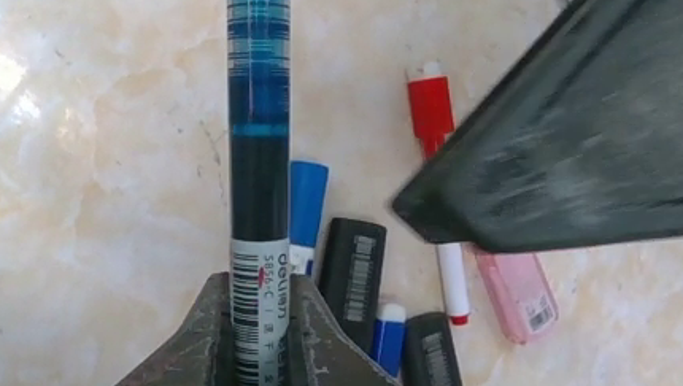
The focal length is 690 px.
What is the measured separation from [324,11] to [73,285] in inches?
5.49

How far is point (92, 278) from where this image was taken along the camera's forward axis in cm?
22.8

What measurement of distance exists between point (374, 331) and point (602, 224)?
7.63 inches

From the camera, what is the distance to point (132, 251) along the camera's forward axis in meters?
0.234

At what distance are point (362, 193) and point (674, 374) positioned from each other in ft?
0.718

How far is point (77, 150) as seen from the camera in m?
0.224

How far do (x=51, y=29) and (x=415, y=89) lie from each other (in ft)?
0.465

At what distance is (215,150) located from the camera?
9.80 inches

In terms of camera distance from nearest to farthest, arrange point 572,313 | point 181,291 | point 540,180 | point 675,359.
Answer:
point 540,180
point 181,291
point 572,313
point 675,359

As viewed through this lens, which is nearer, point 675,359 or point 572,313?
point 572,313

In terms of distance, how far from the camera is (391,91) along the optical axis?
0.286 m

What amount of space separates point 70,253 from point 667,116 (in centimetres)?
19.2

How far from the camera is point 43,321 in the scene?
0.220 metres

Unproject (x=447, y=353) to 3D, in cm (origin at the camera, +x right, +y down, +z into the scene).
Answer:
(4.3, 6.6, 28.7)

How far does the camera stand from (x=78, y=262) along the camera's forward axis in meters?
0.225

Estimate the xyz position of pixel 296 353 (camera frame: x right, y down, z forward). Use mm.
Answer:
(-7, 25, 107)

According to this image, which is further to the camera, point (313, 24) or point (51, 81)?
point (313, 24)

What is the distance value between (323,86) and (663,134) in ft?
0.636

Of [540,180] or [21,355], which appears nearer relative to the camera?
[540,180]

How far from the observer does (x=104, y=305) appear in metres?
0.229

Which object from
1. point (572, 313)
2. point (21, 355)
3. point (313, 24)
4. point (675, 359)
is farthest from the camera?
point (675, 359)

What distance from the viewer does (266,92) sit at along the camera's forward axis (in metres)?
0.104

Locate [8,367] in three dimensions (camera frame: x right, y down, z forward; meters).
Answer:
(-0.109, 0.057, 0.214)
